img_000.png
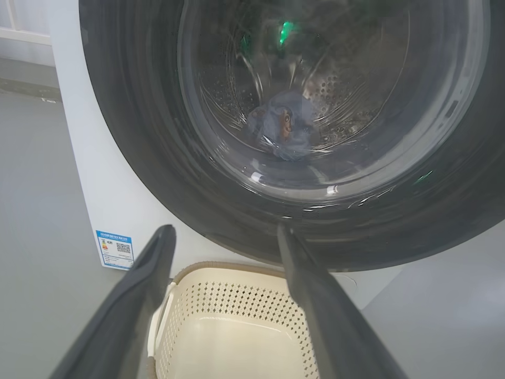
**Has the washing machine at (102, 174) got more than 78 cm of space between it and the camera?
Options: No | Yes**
No

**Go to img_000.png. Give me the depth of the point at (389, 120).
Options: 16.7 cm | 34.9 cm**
34.9 cm

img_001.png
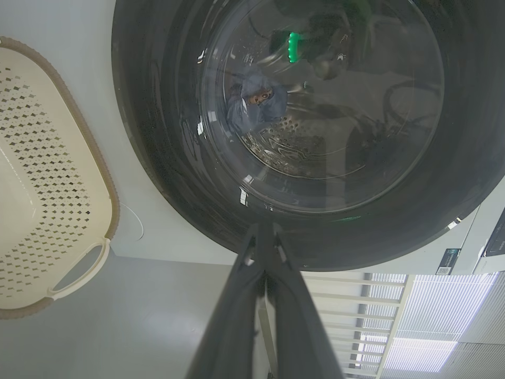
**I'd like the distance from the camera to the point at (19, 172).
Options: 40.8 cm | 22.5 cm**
40.8 cm

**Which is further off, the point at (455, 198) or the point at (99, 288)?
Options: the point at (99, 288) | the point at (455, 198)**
the point at (99, 288)

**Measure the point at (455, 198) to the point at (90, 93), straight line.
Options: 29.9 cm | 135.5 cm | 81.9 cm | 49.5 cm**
49.5 cm

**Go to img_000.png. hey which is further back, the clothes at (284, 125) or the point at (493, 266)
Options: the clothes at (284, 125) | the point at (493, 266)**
the point at (493, 266)

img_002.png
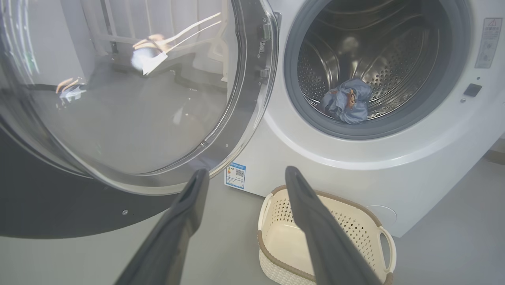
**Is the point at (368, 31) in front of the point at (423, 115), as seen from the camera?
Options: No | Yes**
No

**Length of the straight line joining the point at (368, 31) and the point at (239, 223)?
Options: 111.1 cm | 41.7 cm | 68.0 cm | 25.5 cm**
68.0 cm

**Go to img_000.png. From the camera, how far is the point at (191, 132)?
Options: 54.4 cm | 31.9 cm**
31.9 cm

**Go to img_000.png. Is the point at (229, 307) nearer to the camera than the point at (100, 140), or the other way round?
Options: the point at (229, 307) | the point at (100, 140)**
the point at (100, 140)

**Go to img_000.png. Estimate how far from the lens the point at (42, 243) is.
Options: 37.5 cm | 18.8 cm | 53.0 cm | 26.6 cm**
53.0 cm

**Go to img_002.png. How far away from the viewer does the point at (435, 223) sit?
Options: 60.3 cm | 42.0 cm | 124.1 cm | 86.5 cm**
60.3 cm

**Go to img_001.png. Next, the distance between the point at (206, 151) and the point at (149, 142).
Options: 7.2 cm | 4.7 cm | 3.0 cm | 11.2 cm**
7.2 cm

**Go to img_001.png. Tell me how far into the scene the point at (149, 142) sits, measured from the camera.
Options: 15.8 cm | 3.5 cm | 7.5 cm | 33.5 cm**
33.5 cm

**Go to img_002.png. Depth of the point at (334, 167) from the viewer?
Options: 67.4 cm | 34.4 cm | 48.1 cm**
48.1 cm

